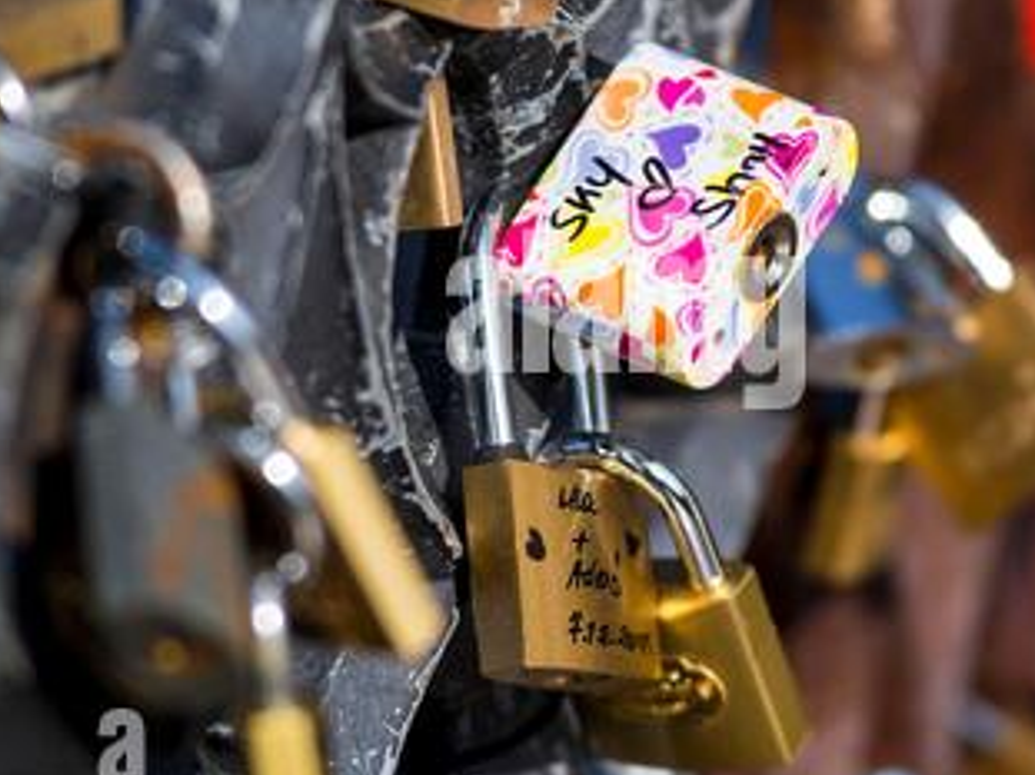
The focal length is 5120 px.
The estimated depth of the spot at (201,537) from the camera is 74.7 centimetres.
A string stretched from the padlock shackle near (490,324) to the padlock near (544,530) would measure 3.8 centimetres.
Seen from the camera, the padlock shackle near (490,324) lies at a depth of 89.3 centimetres.
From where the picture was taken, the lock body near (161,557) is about 74.2 centimetres away.
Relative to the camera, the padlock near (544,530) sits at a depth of 88.2 centimetres.
